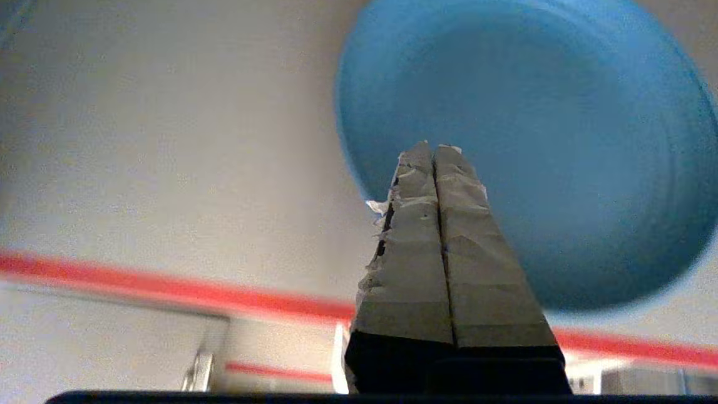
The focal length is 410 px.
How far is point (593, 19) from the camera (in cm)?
24.5
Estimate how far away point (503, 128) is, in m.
0.217
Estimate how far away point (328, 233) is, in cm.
18.3
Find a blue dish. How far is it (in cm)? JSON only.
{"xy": [507, 61], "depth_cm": 23.3}
